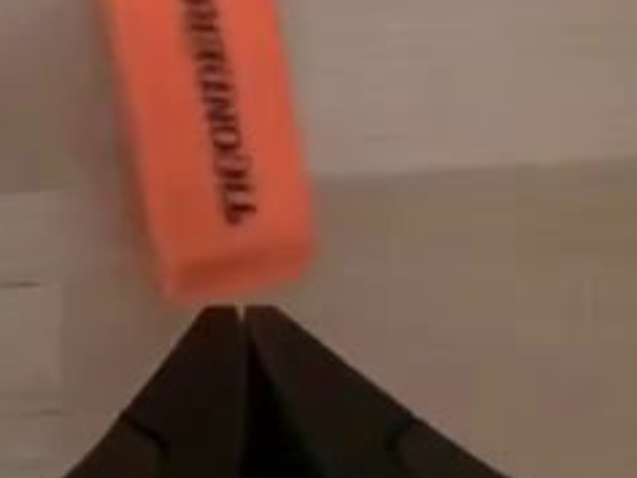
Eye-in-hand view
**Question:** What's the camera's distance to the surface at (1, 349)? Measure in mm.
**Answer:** 113

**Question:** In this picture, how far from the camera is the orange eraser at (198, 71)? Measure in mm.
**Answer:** 111

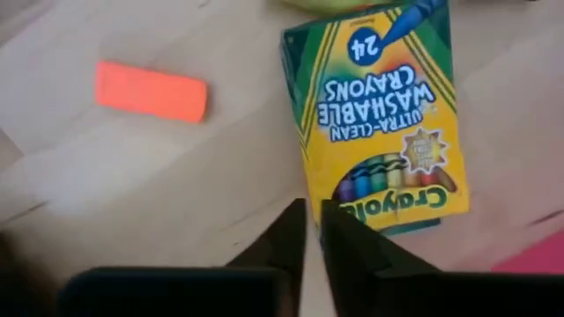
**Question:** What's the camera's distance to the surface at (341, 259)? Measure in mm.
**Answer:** 75

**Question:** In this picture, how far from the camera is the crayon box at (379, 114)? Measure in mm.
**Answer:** 117

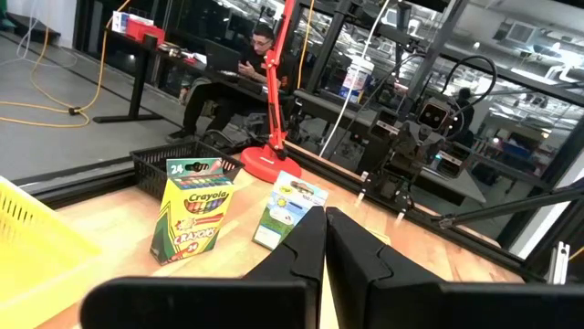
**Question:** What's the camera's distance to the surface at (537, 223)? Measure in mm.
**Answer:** 2966

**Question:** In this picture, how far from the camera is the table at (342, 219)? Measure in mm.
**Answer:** 92

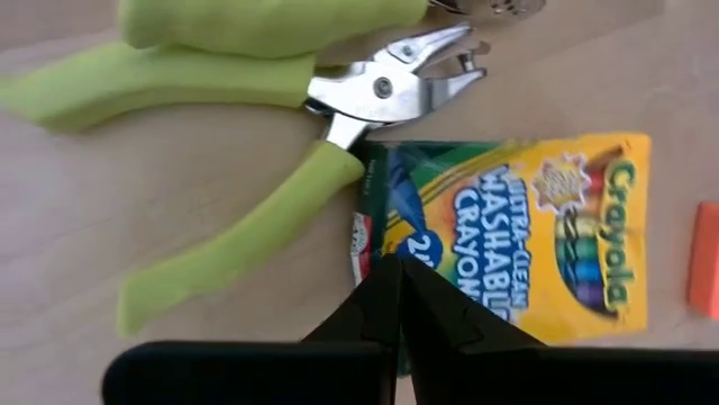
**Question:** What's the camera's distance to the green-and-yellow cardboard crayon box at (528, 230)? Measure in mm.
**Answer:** 121

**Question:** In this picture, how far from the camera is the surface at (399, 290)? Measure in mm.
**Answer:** 80

